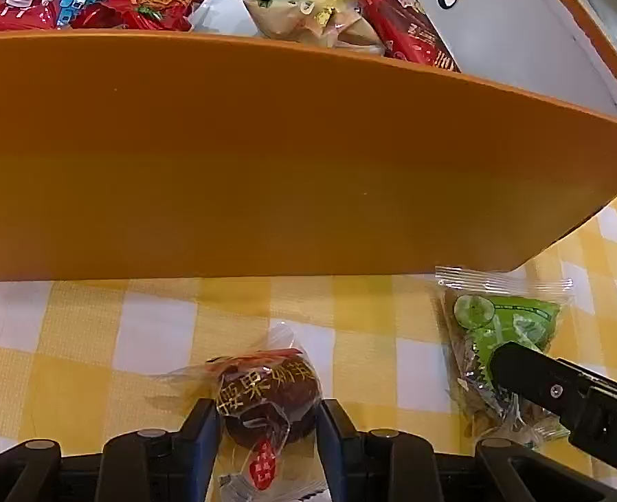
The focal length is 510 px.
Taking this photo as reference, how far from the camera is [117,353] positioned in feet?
0.570

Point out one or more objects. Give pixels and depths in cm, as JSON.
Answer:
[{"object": "box", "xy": [203, 162], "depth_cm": 13.4}, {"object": "pale pack", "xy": [309, 7], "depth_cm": 20.7}, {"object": "dark red bar", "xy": [398, 11], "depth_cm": 21.4}, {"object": "brown snack", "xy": [264, 403], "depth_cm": 14.1}]

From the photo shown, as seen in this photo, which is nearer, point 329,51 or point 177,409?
point 329,51

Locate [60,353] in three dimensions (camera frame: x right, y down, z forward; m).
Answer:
(-0.088, 0.036, 0.166)

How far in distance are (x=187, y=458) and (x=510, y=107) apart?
0.124 m

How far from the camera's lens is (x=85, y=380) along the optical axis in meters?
0.165

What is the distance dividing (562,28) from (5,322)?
0.282 metres

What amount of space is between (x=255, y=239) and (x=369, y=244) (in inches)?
1.82

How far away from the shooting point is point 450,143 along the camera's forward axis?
0.146m

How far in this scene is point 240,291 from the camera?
0.202 metres

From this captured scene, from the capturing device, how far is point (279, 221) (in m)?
0.170

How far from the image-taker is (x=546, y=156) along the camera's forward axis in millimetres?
161

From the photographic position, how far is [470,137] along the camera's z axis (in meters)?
0.146

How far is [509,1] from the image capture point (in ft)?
0.832

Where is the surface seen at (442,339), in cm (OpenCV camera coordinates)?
(6.1, 3.9, 22.4)

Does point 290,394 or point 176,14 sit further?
point 176,14

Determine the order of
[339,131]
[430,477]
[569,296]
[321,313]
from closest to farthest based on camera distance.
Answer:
[430,477] < [339,131] < [321,313] < [569,296]

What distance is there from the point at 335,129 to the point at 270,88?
0.024 metres
